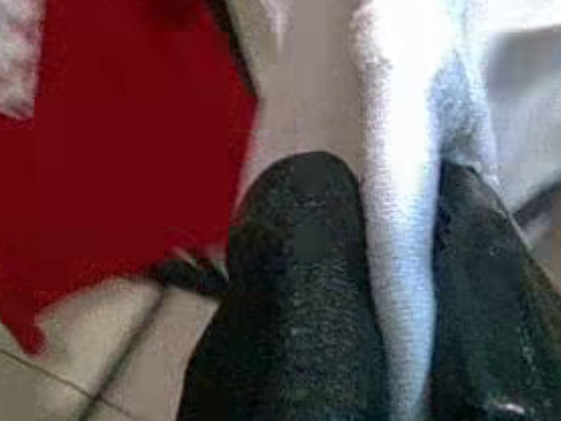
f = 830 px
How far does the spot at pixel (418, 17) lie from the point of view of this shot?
0.079 metres.
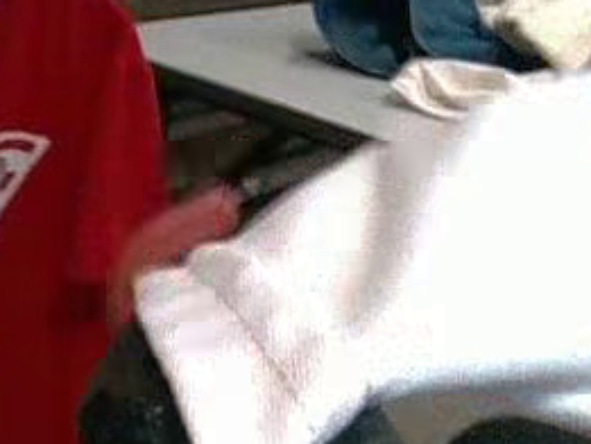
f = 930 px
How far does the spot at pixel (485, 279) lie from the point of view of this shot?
0.104 metres.
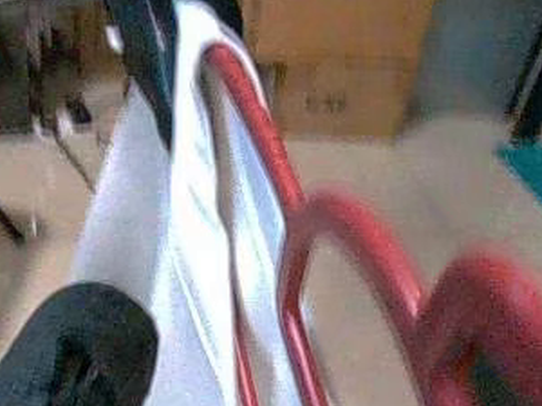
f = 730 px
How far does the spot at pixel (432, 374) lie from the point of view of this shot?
0.076 metres.
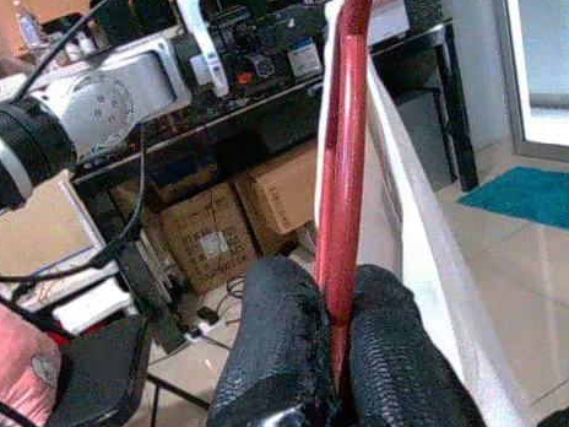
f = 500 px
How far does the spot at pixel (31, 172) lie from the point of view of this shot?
0.344 metres.
